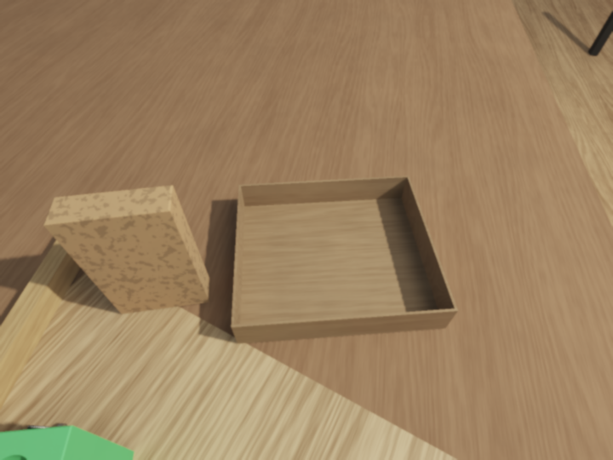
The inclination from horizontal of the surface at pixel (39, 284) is 0 degrees.
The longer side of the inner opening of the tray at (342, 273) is 13 cm.
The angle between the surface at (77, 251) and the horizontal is 90 degrees.
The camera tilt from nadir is 39 degrees.
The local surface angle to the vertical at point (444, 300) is 0 degrees.
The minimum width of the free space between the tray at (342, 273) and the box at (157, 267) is 2 cm.
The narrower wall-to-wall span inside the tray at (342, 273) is 12 cm.
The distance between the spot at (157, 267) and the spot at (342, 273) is 13 cm.
